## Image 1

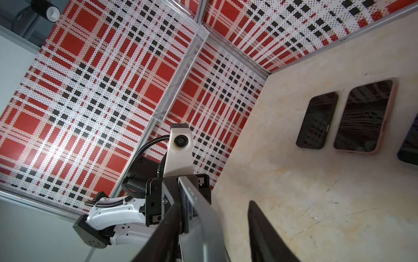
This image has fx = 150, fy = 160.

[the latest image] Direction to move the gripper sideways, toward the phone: right.
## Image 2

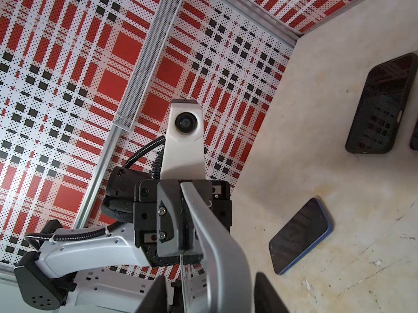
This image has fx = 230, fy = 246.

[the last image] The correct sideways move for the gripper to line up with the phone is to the right.
